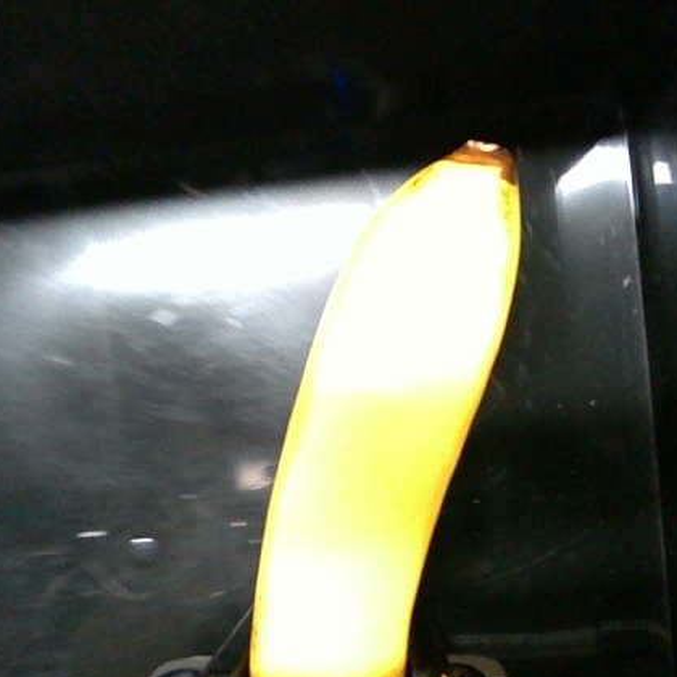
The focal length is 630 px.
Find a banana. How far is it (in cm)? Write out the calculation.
Pixel: (407, 339)
Edge pixels: (285, 436), (448, 476)
Span in pixels = sqrt((448 - 285)**2 + (476 - 436)**2) = 168 px
Physical span ~ 3.2 cm
Distance from the camera = focal length * physical span / span in pixels = 630 * 3.2 / 168 = 12.0 cm
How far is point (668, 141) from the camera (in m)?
0.15
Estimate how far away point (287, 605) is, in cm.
11.7
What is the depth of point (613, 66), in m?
0.16
